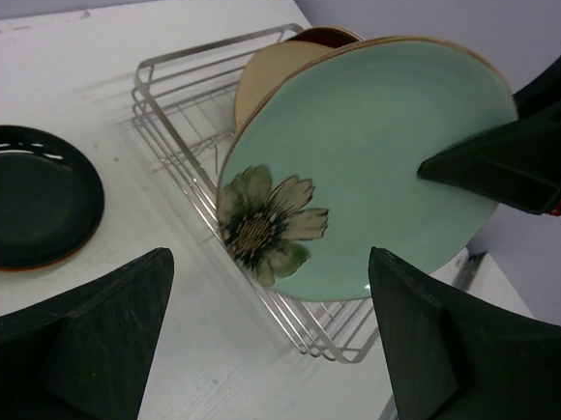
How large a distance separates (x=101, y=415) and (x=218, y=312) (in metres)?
0.37

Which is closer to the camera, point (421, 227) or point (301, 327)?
point (421, 227)

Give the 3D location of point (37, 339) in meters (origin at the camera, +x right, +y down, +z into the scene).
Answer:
(-0.044, 0.024, 0.068)

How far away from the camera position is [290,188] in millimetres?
237

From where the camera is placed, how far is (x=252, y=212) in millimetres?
237

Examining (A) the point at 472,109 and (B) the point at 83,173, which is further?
(B) the point at 83,173

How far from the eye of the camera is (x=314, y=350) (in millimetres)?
510

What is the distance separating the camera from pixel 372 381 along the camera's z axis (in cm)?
54.4

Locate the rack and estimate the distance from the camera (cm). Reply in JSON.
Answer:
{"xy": [181, 103], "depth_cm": 53.6}

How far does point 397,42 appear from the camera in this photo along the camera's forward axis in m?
0.18

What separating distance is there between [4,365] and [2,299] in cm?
35.9

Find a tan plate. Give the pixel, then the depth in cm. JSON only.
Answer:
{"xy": [272, 74], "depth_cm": 49.1}

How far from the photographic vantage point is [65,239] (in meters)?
0.37

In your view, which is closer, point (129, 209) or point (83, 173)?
point (83, 173)

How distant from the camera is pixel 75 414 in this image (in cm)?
8.1

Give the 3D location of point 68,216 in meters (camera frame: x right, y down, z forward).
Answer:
(-0.217, 0.007, 0.385)

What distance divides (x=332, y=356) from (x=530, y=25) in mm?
625

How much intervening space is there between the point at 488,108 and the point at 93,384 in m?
0.23

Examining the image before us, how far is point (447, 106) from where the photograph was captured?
22.0 cm
